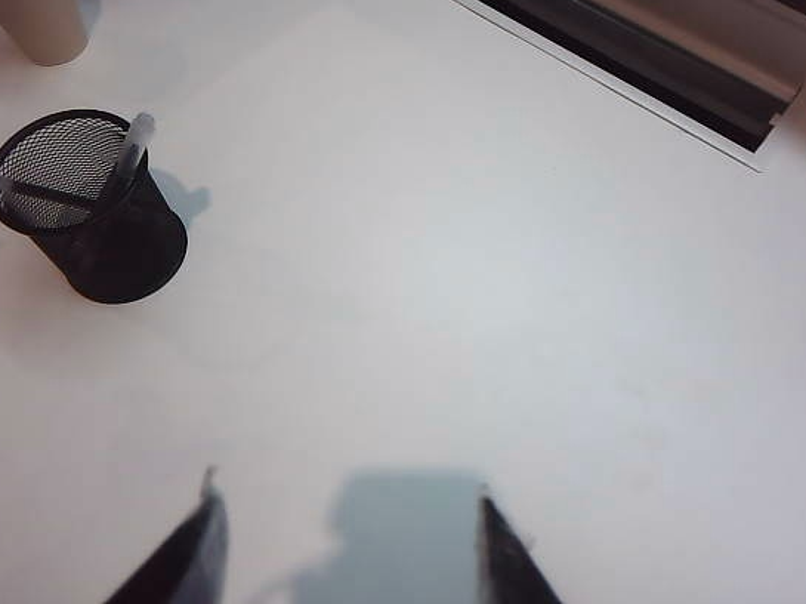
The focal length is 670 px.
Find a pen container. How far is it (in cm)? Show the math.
Position in the image: (117, 249)
Edge pixels: (34, 123), (137, 297)
Size in the image = √((137 - 34)² + (297 - 123)²) = 202 px
Physical size ≈ 12.6 cm
Distance = focal length × physical size / size in the image = 670 × 12.6 / 202 = 41.8 cm
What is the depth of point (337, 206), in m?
0.50
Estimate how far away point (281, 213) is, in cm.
49.6
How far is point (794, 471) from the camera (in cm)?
40.9
